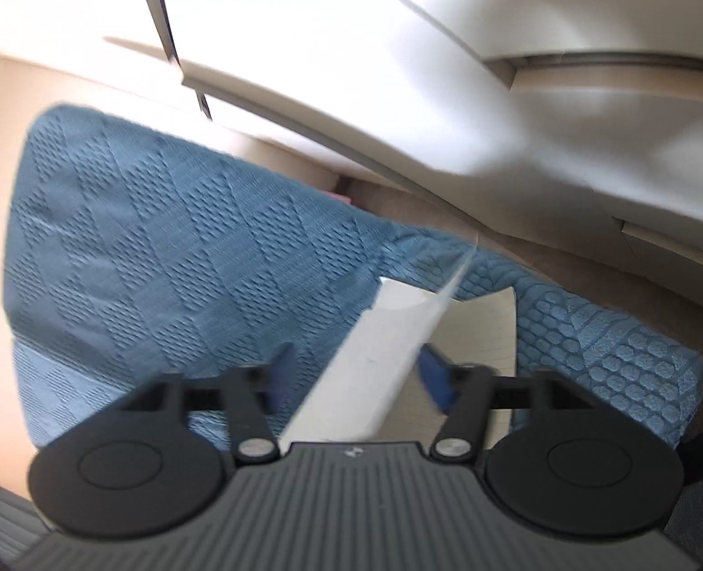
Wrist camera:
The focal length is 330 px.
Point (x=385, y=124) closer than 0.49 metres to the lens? yep
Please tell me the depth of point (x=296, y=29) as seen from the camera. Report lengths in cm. roughly 20 centimetres
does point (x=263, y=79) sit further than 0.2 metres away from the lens yep
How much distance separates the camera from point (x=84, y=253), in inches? roughly 13 inches
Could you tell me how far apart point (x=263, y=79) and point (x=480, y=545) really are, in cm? roughly 42 centimetres
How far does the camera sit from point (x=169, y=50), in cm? roughly 30 centimetres
